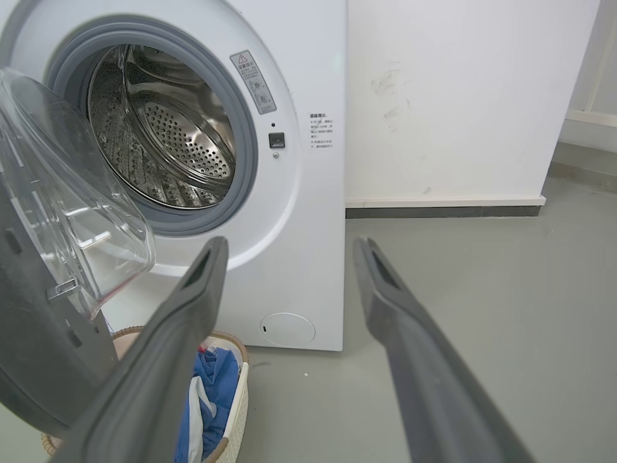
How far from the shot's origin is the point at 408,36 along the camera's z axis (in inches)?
34.30

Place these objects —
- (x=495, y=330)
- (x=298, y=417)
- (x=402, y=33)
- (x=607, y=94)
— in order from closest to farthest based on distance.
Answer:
1. (x=298, y=417)
2. (x=495, y=330)
3. (x=402, y=33)
4. (x=607, y=94)

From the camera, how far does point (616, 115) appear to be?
1307mm

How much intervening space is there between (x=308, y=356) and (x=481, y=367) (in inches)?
14.00

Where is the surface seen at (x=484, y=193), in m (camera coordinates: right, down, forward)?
(0.588, -0.127, 1.103)

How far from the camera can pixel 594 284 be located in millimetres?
860

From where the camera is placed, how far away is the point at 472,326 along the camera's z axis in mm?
769

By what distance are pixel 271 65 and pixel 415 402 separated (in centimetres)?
42.0

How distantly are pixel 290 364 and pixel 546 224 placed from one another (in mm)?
974

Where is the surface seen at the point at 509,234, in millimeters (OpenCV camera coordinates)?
(646, 9, 1064)

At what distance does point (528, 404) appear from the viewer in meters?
0.612

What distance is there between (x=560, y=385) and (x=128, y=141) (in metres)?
1.112

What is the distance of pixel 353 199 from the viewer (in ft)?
3.754

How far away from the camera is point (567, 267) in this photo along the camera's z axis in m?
0.918

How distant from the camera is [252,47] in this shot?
0.392 m

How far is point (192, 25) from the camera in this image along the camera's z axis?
38.4cm

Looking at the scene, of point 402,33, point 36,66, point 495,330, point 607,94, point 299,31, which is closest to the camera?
point 299,31

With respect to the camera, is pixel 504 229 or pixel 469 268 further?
pixel 504 229

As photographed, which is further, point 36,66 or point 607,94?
point 607,94

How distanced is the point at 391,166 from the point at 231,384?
816 millimetres

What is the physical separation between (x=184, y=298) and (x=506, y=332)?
0.847m

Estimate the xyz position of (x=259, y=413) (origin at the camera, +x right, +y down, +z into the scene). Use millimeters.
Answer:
(-97, 354, 611)

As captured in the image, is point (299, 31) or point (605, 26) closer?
point (299, 31)
